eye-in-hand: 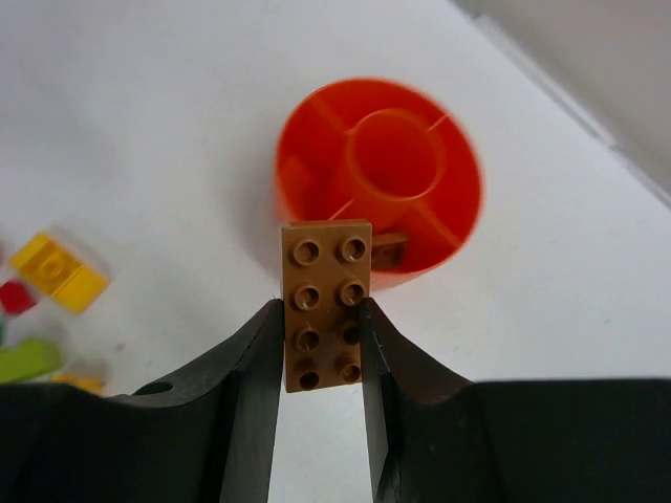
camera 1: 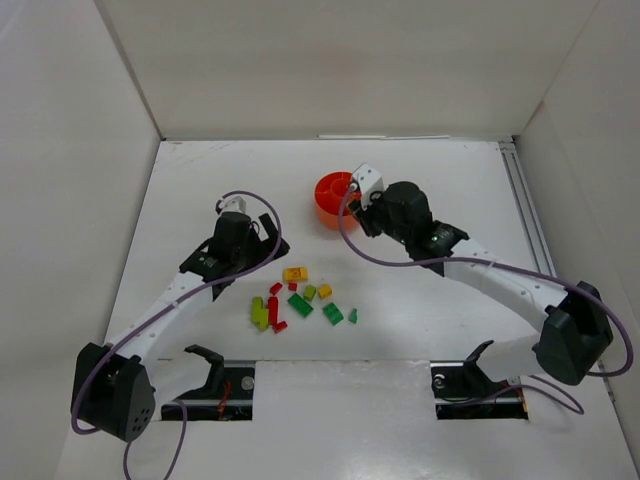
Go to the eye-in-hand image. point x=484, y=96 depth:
0.44 m
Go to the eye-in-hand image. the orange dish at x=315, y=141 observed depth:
0.31 m
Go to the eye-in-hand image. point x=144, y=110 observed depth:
0.36 m
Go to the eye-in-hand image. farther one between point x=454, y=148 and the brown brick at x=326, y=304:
Point x=454, y=148
